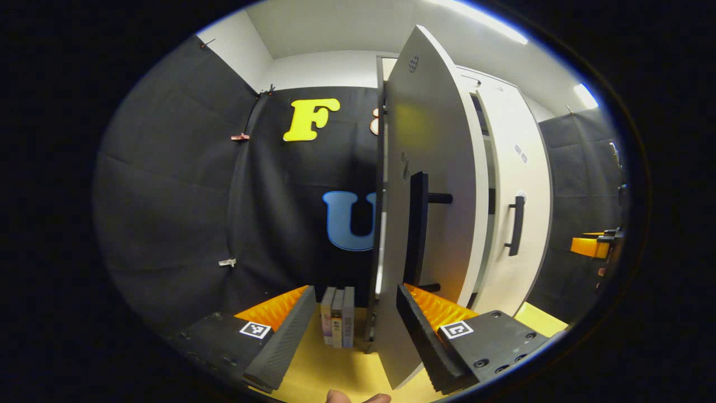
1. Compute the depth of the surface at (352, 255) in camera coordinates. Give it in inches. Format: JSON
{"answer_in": 31.5}
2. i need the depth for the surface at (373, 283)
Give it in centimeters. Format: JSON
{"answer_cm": 37.8}
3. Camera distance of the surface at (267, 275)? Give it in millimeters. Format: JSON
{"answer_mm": 785}
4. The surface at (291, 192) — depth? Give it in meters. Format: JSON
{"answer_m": 0.800}
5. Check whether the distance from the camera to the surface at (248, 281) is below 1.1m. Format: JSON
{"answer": true}
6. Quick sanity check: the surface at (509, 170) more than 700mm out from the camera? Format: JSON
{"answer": false}
